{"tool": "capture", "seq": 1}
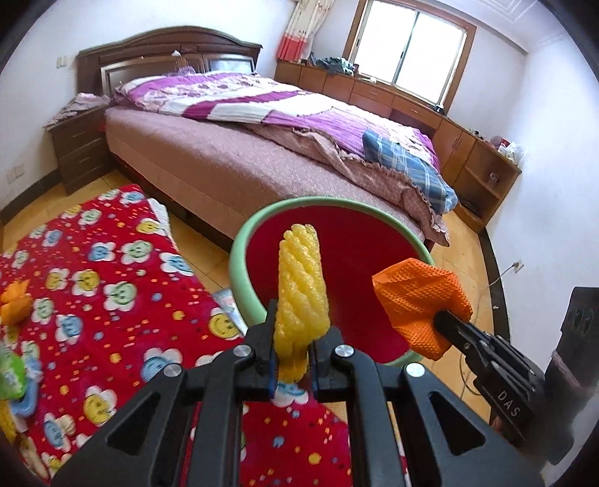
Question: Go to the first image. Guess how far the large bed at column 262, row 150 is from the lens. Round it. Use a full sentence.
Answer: Measured from the camera, the large bed at column 262, row 150 is 28 inches away.

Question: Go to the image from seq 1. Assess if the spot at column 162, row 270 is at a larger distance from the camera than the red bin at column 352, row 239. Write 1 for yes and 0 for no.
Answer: 0

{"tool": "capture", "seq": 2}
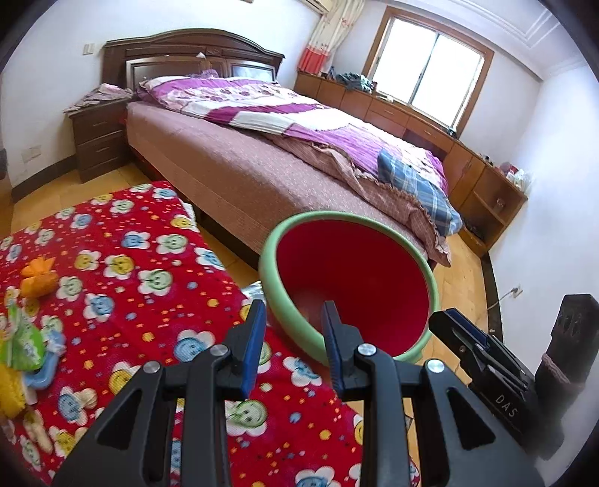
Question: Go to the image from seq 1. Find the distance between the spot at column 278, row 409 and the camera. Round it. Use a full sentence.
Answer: Relative to the camera, the spot at column 278, row 409 sits at a depth of 6 inches.

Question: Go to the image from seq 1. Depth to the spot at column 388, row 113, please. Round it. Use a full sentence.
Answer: From the lens, the spot at column 388, row 113 is about 88 inches away.

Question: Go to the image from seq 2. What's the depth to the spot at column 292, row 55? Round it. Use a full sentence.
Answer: The range from the camera to the spot at column 292, row 55 is 89 inches.

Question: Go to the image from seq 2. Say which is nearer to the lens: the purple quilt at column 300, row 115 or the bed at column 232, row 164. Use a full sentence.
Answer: Out of the purple quilt at column 300, row 115 and the bed at column 232, row 164, closest to the camera is the bed.

